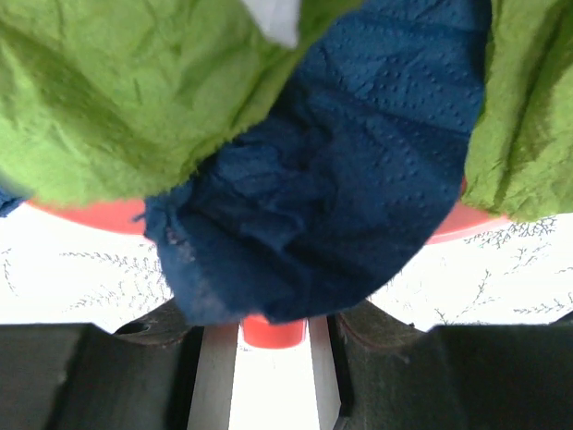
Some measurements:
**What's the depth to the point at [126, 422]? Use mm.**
44 mm.

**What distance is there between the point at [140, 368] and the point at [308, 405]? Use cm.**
23.1 cm.

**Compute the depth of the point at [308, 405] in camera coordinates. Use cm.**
24.7 cm.

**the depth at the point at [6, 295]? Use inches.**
6.3 in.

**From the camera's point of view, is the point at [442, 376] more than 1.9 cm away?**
Yep.

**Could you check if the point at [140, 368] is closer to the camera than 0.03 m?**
Nope.

